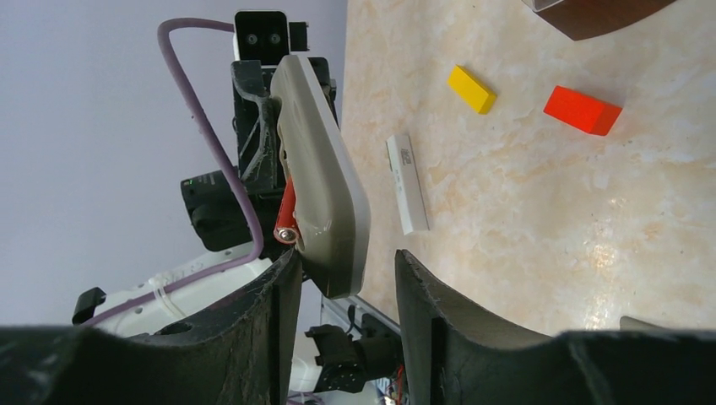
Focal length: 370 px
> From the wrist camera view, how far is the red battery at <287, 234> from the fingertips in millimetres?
about 26 millimetres
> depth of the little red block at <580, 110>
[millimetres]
about 301 millimetres
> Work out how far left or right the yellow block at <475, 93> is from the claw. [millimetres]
140 millimetres to the right
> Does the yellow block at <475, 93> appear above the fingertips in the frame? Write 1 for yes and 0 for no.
1
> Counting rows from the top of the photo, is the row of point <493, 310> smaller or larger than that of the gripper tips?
larger
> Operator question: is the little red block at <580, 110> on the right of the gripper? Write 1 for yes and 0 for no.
1
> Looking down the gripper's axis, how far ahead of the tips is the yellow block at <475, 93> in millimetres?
about 289 millimetres
